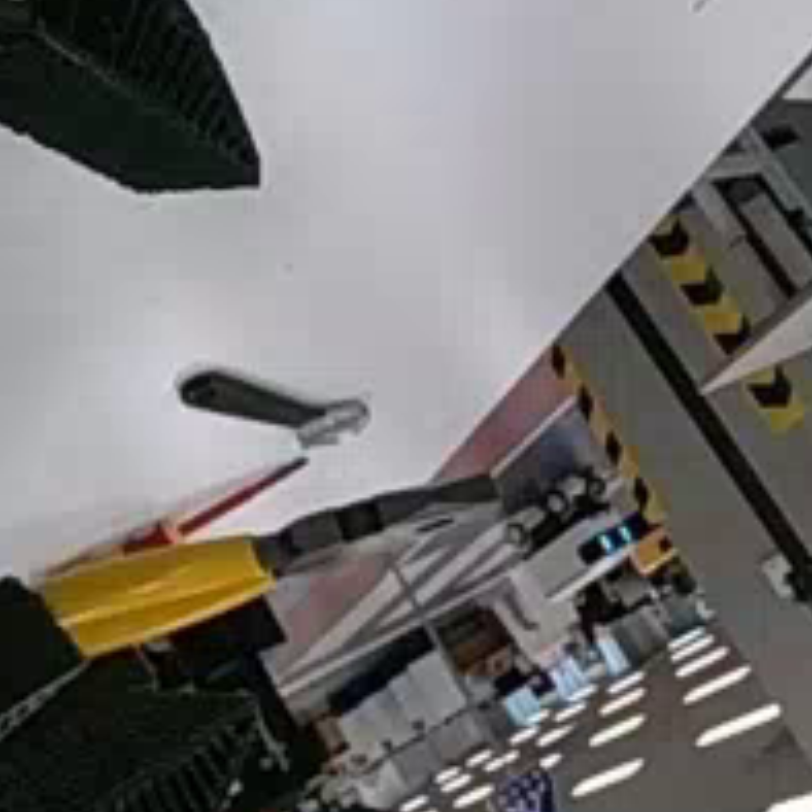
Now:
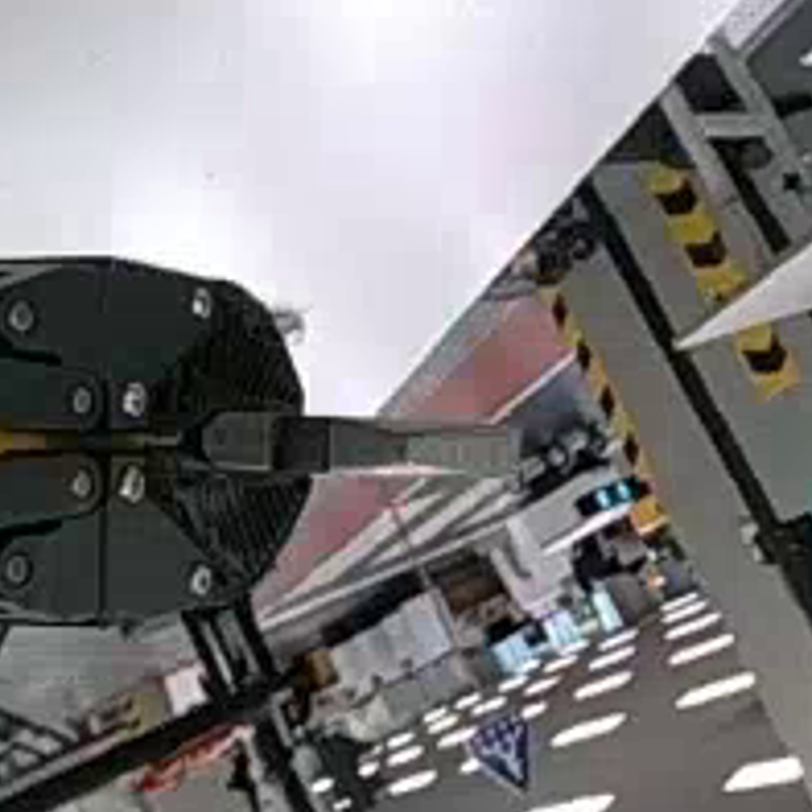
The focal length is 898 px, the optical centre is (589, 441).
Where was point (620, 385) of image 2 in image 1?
[624, 429]
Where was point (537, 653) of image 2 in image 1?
[546, 702]
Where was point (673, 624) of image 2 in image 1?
[683, 661]
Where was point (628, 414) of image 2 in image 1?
[632, 457]
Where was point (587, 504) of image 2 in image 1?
[590, 550]
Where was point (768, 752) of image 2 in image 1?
[801, 786]
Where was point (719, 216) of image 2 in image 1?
[719, 256]
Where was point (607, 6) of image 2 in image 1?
[695, 68]
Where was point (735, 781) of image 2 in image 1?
out of view
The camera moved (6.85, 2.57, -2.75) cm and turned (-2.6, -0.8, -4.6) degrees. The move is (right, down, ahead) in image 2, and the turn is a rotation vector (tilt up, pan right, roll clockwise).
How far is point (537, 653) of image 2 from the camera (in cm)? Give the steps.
Same point in image 1: (546, 702)
Lens distortion: small
Without the rotation = (546, 702) rotated by (2.6, 0.8, 4.6) degrees = (540, 655)
Shift in x = 540 - 537 = 3 px, too small to triangulate
Depth by eye ≈ 1175.8 cm
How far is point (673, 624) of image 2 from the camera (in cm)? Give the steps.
Same point in image 1: (683, 661)
Lens distortion: small
Without the rotation = (683, 661) rotated by (2.6, 0.8, 4.6) degrees = (678, 626)
Shift in x = 678 - 673 = 5 px, too small to triangulate
Depth by eye ≈ 1100.8 cm
